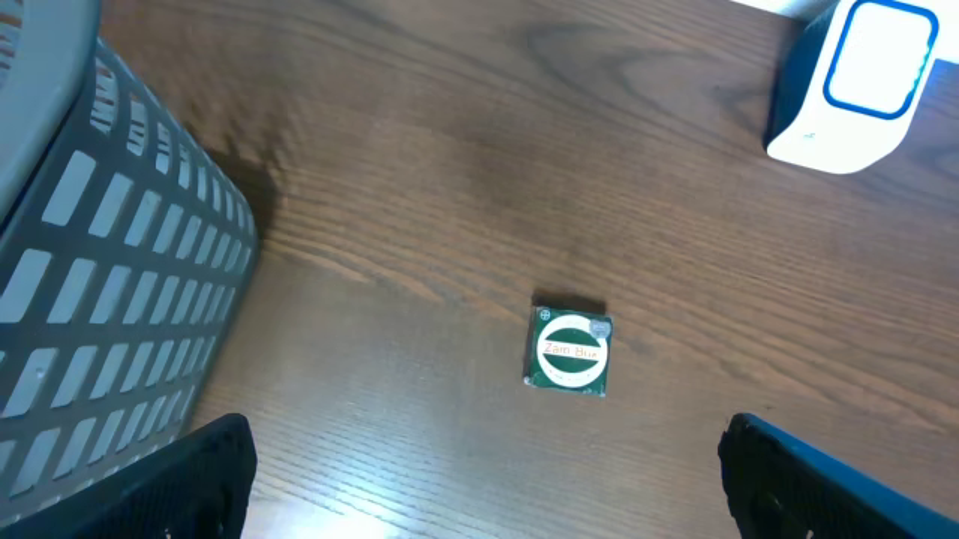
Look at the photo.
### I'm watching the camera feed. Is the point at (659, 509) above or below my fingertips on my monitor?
In the camera image, the point at (659, 509) is below the fingertips.

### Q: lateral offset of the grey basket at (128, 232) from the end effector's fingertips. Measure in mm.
Best guess: 151 mm left.

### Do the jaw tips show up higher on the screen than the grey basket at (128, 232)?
No.

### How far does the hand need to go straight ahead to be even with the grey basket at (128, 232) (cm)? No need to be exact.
Around 12 cm to go.

